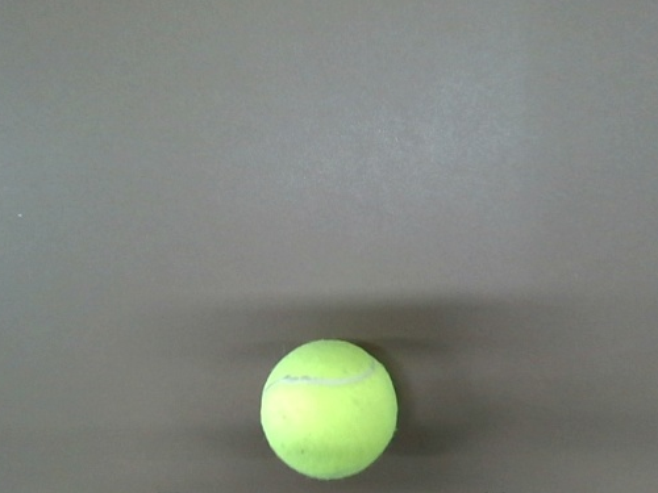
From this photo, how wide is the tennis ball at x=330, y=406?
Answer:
Around 6.7 centimeters.
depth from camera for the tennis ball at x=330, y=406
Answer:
Around 24.0 centimeters.
